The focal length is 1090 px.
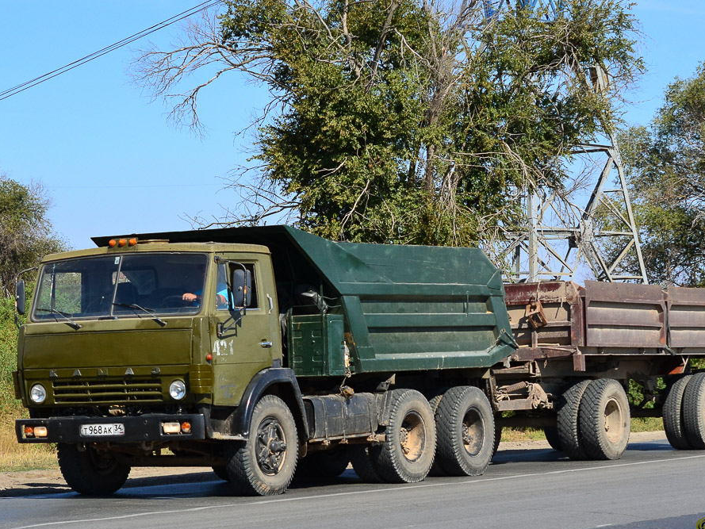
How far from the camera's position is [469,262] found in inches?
552

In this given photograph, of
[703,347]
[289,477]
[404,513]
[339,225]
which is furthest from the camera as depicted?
[339,225]

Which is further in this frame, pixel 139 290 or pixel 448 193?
pixel 448 193

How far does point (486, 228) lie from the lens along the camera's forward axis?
84.9 ft

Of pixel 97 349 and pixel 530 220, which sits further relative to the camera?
pixel 530 220

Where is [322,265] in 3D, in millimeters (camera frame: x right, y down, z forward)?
(-331, 9, 11972)

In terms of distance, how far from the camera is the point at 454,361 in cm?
1365

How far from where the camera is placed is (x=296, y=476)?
14.4 meters

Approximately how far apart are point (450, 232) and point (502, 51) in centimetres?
502

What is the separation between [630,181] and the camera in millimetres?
57131

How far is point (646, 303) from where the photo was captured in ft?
54.0

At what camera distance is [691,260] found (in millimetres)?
52733

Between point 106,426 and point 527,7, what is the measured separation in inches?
781

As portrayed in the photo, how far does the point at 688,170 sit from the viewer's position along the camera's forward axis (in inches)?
2150

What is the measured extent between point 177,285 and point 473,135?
16207 mm

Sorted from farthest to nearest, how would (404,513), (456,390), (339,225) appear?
(339,225)
(456,390)
(404,513)

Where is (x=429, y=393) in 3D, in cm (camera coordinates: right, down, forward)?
(98, 165, 1390)

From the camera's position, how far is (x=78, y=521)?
31.1ft

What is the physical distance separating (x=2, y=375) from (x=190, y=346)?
1298 cm

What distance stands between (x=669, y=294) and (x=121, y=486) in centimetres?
905

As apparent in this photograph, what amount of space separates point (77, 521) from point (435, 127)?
1685 centimetres

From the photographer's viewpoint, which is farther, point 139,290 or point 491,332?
point 491,332

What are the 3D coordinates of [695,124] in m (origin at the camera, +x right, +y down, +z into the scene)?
(17.40, -7.07, 54.95)
